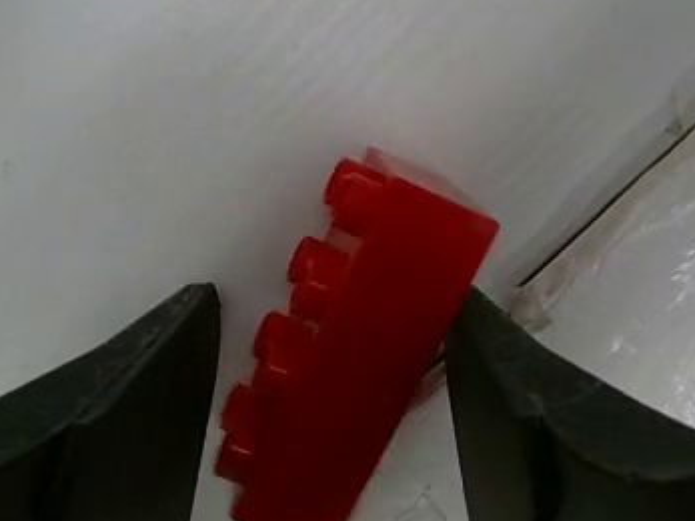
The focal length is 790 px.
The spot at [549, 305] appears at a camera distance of 15.7 centimetres.
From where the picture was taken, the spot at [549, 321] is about 15.8 centimetres away.
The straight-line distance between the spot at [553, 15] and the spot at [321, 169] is 5.2 centimetres.
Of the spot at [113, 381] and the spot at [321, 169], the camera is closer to the spot at [113, 381].
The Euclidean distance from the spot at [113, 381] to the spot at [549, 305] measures 9.2 centimetres.
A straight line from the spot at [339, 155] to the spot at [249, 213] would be 2.0 centimetres long.
